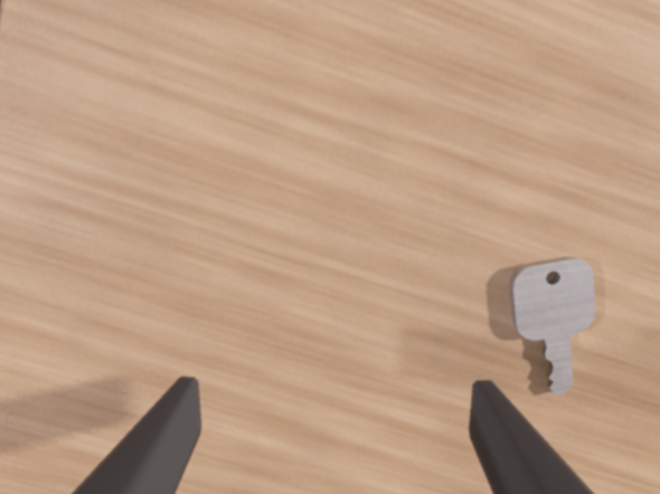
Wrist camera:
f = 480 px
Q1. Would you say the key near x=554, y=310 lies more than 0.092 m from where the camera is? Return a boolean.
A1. true

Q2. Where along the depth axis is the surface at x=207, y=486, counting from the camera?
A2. ~0.150 m

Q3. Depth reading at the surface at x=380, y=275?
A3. ~0.135 m

